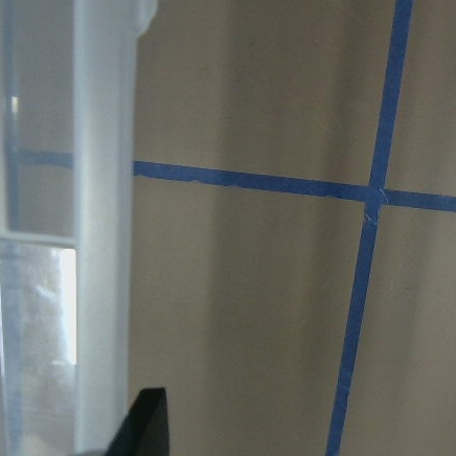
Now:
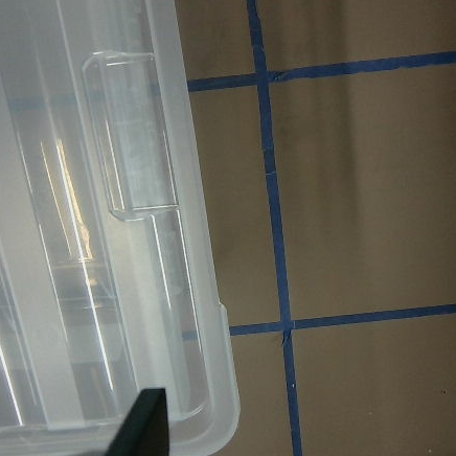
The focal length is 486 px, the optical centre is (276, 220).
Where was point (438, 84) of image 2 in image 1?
[244, 212]
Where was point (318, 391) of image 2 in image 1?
out of view
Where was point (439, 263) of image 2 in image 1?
[223, 428]
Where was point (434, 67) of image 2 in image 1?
[240, 190]
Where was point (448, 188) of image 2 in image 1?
[242, 342]
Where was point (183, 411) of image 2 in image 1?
out of view
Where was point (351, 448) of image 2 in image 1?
out of view
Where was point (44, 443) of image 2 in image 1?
out of view
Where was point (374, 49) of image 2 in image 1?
[164, 151]
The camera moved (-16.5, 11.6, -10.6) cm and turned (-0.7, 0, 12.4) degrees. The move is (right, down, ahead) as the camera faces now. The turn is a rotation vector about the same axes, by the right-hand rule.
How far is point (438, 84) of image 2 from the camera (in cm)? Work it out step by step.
Same point in image 1: (244, 212)
Lens distortion: small
With the camera's turn undone = (244, 212) rotated by (0.7, 0, -12.4) degrees = (242, 213)
Parallax in x = 242 − 438 = -196 px
Pixels from centre = 242 − 276 = -34 px
Depth = (focal length × move right − pixels from centre × move ahead) ÷ parallax = (486 × (-16.5) − (-34) × (-10.6)) ÷ (-196) = (-8019 − 360.4) ÷ (-196) = -8379.4 ÷ (-196) = 42.8 cm
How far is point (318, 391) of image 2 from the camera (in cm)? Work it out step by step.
Same point in image 1: out of view, so can't triangulate
Estimated depth ≈ 51.0 cm
